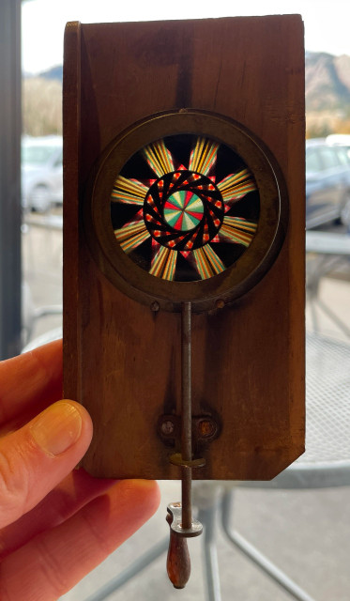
what is distance of the wooden plaque at (146, 297) to the camera
A. 68.6 centimeters
B. 35.2 centimeters
C. 18.1 centimeters
D. 133.8 centimeters
Answer:
B
depth of the metal bezel at (234, 272)
A. 7.5 centimeters
B. 16.1 centimeters
C. 34.5 centimeters
D. 3.5 centimeters
Answer:
C
Depth of the metal rod at (187, 411) from the viewer?
A. 22.0 centimeters
B. 34.0 centimeters
Answer:
B
If I'm looking through this camera, how far away is the spot at pixel (284, 208)?
A. 34.6 centimeters
B. 75.2 centimeters
C. 354.5 centimeters
D. 163.3 centimeters
Answer:
A
